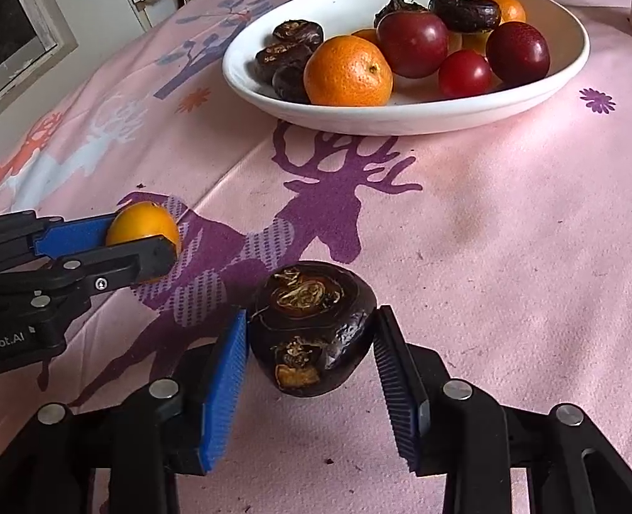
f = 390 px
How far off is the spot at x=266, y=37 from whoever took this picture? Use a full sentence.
The spot at x=266, y=37 lies at roughly 27.8 centimetres from the camera.
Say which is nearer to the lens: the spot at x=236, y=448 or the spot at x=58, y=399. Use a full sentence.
For the spot at x=236, y=448 versus the spot at x=58, y=399, closer to the camera is the spot at x=236, y=448.
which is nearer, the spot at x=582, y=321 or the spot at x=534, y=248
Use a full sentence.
In this photo, of the spot at x=582, y=321 and the spot at x=534, y=248, the one closer to the camera is the spot at x=582, y=321.
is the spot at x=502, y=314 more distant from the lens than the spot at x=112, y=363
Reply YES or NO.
NO.
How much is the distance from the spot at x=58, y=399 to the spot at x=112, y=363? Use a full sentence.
The segment joining the spot at x=58, y=399 and the spot at x=112, y=363 has a length of 3.9 centimetres.
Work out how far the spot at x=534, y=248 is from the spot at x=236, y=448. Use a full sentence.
The estimated distance from the spot at x=236, y=448 to the spot at x=534, y=248 is 13.9 centimetres.
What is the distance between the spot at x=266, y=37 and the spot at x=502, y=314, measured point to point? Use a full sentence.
In the real scene, the spot at x=266, y=37 and the spot at x=502, y=314 are separated by 27.2 centimetres, point to point.
